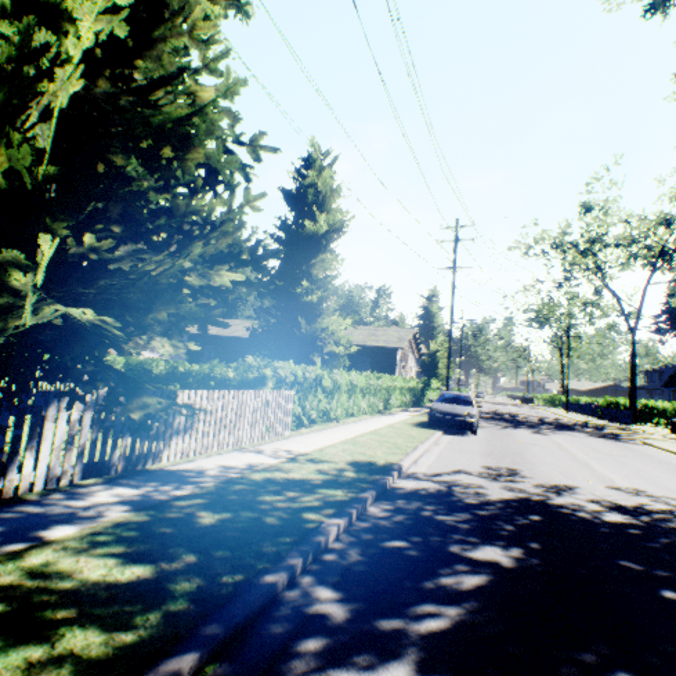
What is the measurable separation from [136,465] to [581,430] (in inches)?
1051

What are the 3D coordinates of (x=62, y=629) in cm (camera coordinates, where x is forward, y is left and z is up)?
(274, 171, -180)

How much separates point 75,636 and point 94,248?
363cm

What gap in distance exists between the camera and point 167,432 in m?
7.61

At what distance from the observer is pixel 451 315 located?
26420 millimetres

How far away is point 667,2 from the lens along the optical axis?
16103 mm

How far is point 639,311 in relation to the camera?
4246 centimetres

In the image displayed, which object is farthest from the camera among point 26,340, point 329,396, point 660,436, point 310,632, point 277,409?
point 660,436

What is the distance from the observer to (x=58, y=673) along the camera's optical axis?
2.37m

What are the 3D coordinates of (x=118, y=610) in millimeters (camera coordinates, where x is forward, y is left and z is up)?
(3015, 1497, -1844)

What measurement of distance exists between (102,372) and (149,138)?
106 inches

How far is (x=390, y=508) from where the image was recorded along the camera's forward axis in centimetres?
663

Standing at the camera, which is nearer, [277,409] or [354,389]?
[277,409]

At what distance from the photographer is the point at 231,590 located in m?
3.46

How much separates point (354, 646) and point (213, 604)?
103cm

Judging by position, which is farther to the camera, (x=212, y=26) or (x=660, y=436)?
(x=660, y=436)

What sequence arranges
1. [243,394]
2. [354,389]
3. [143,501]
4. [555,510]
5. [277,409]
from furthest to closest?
[354,389], [277,409], [243,394], [555,510], [143,501]

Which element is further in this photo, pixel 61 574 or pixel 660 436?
pixel 660 436

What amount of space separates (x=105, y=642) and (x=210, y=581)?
3.21ft

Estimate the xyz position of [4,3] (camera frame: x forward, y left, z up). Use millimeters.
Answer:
(3535, 2852, 2860)

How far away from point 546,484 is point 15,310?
9781mm

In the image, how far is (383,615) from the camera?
359 centimetres

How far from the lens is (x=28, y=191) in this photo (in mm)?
3945
